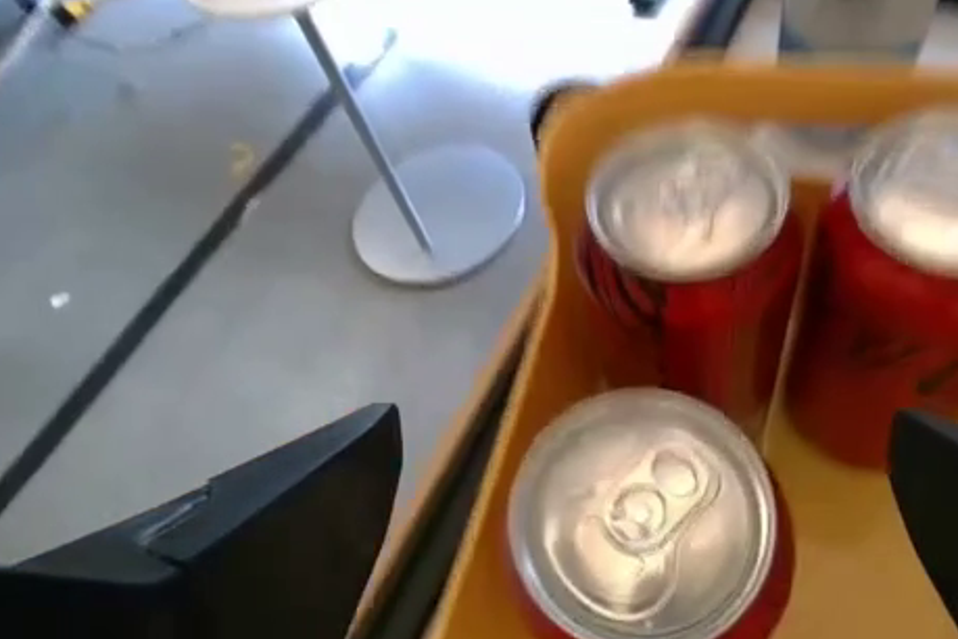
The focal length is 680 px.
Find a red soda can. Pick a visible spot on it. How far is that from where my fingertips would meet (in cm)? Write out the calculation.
Where the fingertips would meet: pixel (626, 440), depth ≈ 11.0 cm
Red soda can: pixel (689, 245), depth ≈ 17.8 cm
Ahead = object depth − fingertip depth = 17.8 − 11.0 = 6.8 cm
Right of the fingertips ≈ 2.3 cm
Down from the fingertips ≈ -3.9 cm
Straight-line distance = √(ahead² + right² + down²) = √(6.8² + 2.3² + (-3.9)²) = 8.2 cm
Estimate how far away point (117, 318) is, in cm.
154.3
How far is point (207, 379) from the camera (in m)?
1.403
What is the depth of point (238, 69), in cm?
200.5
